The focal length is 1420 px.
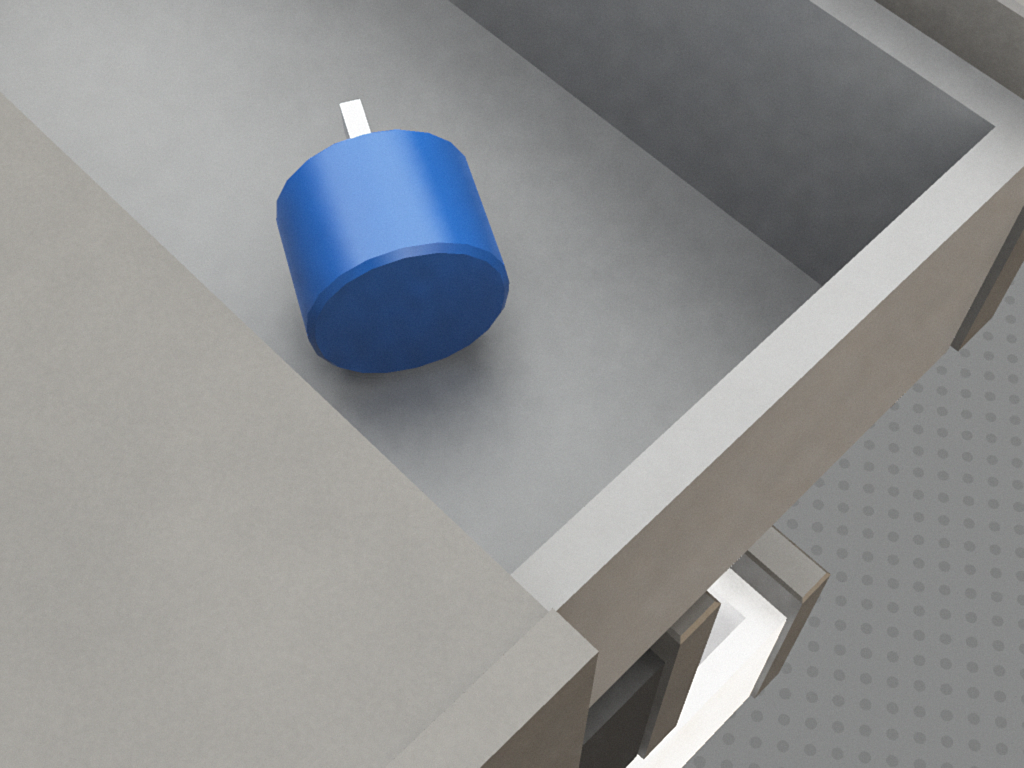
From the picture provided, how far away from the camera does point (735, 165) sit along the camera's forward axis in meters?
0.295

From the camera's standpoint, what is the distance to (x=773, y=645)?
41.3cm

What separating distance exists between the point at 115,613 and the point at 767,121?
167mm

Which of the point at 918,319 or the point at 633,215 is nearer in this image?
the point at 918,319

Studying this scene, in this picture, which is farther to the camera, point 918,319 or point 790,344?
point 918,319

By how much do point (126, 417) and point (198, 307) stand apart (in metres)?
0.018

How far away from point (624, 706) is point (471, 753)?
135 millimetres

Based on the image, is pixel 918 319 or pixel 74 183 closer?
pixel 74 183

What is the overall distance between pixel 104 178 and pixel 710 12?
5.37 inches

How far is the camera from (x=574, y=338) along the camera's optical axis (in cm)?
29.3

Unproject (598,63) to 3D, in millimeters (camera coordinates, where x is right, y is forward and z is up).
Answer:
(19, 309, 69)

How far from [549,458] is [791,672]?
16.68 inches

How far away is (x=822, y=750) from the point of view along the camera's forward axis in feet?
2.127

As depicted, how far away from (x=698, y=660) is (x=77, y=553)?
0.170m

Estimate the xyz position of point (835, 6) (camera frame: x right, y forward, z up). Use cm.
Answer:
(5.6, 24.6, 6.5)

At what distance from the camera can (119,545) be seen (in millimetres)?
169

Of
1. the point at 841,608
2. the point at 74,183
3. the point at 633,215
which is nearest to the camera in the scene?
the point at 74,183

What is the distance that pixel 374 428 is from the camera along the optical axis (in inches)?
11.11

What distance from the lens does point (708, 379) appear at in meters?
0.288

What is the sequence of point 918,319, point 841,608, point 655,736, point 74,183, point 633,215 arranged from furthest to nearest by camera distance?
point 841,608
point 655,736
point 633,215
point 918,319
point 74,183

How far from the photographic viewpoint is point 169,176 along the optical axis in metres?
0.313

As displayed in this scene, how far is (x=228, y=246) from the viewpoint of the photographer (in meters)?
0.304

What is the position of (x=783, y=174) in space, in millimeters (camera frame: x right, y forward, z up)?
(54, 285, 42)
